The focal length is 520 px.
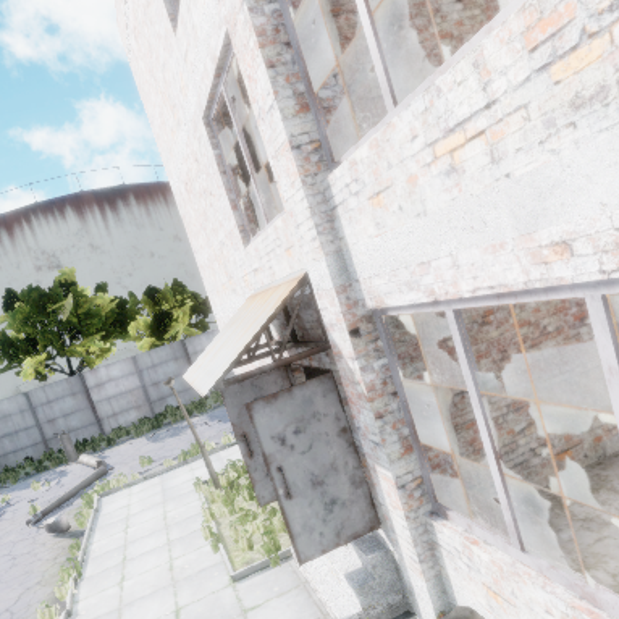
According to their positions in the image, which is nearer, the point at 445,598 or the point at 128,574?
the point at 445,598

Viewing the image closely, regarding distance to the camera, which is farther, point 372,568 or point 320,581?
point 320,581

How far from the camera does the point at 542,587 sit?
3674 millimetres

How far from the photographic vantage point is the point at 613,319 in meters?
2.69

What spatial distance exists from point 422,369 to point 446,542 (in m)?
1.70

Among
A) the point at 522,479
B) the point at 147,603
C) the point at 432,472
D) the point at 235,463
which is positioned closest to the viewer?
the point at 432,472

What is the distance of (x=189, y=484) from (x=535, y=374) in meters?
11.4

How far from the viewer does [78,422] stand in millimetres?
27602

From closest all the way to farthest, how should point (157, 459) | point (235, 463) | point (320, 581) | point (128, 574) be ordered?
point (320, 581)
point (128, 574)
point (235, 463)
point (157, 459)

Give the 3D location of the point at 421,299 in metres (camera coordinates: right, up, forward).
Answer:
(0.85, 0.06, 4.04)

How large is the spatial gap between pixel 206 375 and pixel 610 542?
473 centimetres

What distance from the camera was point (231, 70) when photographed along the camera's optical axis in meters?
7.11

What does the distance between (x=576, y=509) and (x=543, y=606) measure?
239cm

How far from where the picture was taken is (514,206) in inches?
113

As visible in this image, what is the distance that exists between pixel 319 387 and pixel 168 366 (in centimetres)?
2445

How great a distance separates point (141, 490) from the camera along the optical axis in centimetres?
1565

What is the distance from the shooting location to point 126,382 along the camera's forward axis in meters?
28.6

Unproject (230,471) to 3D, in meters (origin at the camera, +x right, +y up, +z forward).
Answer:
(-2.20, -4.50, 13.87)

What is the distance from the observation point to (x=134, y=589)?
370 inches

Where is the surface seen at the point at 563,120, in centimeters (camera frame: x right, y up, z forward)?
(114, 84, 246)

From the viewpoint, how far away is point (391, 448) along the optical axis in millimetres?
5167

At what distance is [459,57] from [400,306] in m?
2.08

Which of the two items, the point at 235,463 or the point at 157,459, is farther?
the point at 157,459
